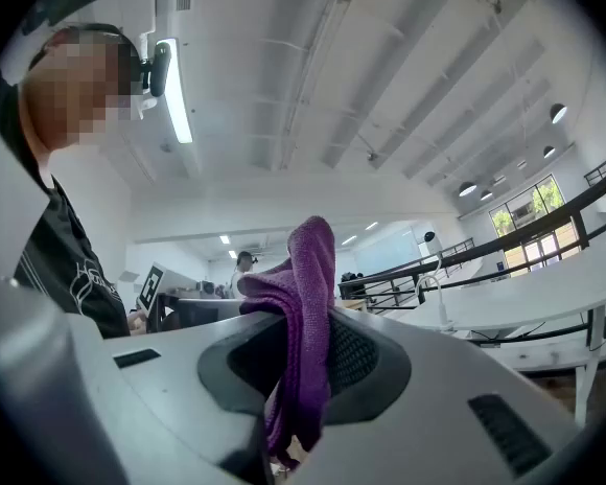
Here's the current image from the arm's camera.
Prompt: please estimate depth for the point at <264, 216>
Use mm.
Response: 3010

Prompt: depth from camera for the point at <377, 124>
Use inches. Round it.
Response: 89

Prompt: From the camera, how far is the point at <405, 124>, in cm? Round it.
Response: 279

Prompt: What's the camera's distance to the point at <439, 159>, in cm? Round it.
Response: 373

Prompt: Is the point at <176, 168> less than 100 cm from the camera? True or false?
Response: False

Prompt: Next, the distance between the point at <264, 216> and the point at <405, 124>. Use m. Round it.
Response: 3.96

